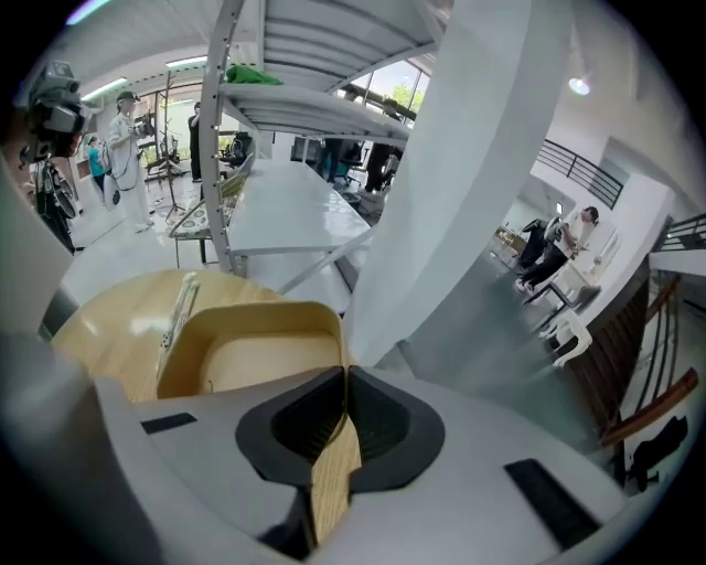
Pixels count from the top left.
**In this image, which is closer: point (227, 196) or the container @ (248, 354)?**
That would be the container @ (248, 354).

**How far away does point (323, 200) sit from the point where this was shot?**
It's about 86.0 centimetres away.

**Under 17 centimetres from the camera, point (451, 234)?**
no

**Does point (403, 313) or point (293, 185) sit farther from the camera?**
The more distant is point (293, 185).

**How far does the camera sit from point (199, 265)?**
Somewhere near 103.2 centimetres.

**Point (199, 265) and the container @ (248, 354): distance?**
approx 142.0 centimetres

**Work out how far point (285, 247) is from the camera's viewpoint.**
It's 50.5 centimetres away.

